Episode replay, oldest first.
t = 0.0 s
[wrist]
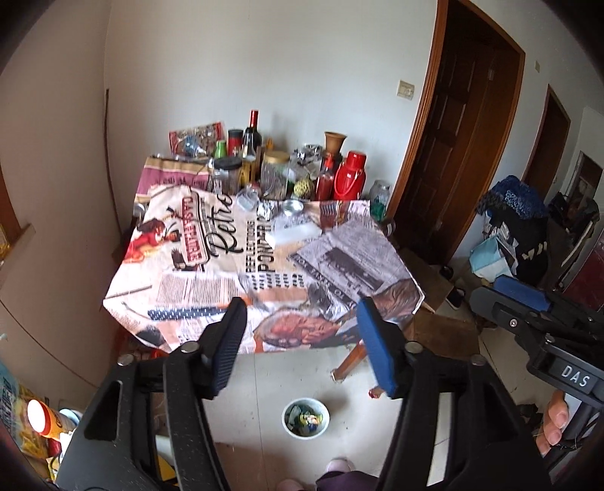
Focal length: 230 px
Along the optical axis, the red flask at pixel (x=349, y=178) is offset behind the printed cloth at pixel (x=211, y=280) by 26.4 centimetres.
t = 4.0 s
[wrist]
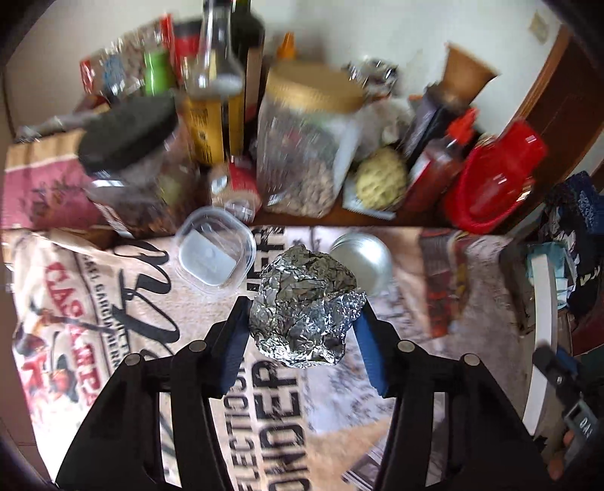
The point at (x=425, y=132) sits 25.9 centimetres from the camera.
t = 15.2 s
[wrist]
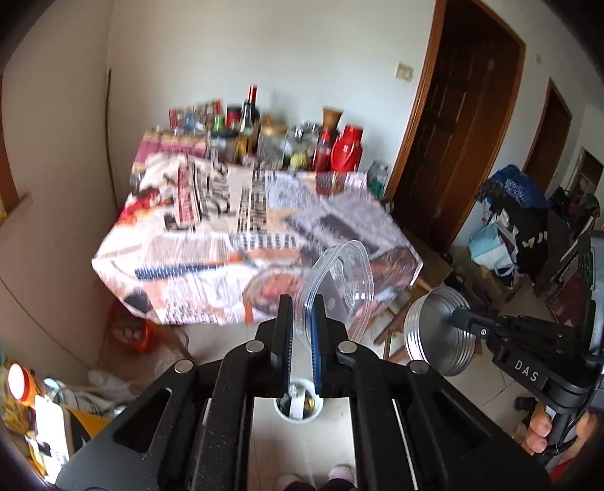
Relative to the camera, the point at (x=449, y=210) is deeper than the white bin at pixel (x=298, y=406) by 92.3 centimetres.
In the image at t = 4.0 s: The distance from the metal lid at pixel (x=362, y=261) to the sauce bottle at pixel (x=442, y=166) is 16.2 centimetres.
